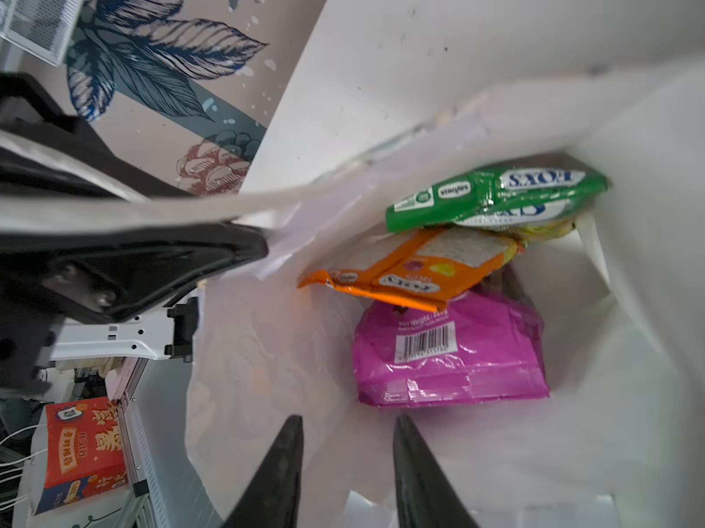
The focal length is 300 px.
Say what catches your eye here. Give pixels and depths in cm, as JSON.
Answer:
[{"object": "red carrier", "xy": [81, 448], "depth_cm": 72.2}]

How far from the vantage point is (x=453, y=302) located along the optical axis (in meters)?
0.219

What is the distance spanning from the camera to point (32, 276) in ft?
0.308

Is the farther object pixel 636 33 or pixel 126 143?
pixel 126 143

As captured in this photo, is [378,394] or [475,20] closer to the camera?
[378,394]

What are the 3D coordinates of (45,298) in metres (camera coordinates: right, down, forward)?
(-0.112, 0.012, 0.105)

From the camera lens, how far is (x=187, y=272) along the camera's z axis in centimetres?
12.3

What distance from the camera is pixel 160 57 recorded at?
1.702ft

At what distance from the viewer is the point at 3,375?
9.8 cm

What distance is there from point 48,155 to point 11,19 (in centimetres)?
51.9

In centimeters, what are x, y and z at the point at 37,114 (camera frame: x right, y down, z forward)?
(-12.6, -5.6, 11.6)

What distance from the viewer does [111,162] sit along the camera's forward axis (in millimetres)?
99

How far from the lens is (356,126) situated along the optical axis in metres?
0.482

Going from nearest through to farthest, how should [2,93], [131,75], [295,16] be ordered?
[2,93] → [131,75] → [295,16]

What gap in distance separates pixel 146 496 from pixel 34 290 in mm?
840

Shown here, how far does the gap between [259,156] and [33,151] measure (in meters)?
0.589

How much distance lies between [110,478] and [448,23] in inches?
44.53

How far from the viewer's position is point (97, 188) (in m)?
0.095
